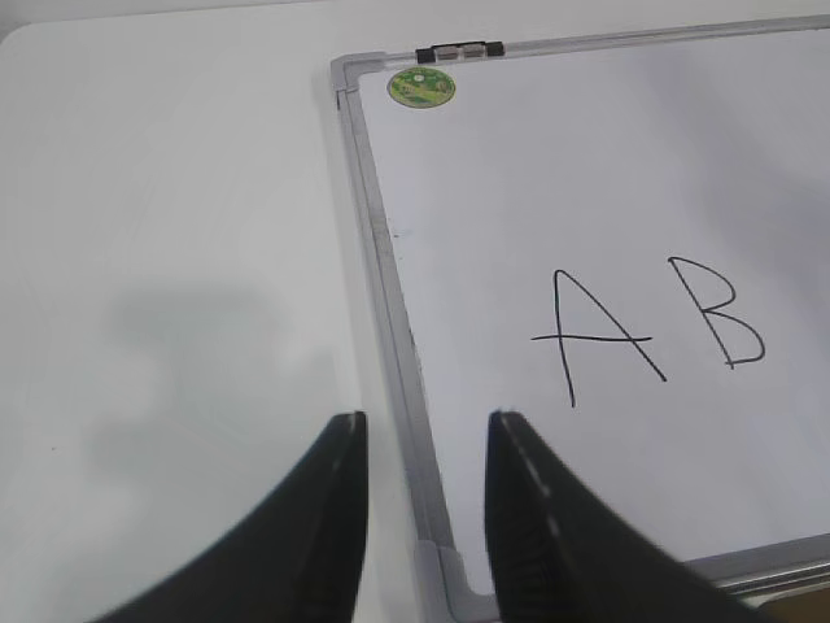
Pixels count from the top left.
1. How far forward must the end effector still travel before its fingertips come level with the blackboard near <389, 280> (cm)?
27.5 cm.
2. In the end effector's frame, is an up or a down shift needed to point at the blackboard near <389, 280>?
Down.
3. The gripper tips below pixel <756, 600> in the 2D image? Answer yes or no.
No.
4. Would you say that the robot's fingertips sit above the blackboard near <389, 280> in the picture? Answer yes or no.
No.
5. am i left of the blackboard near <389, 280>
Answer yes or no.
No.
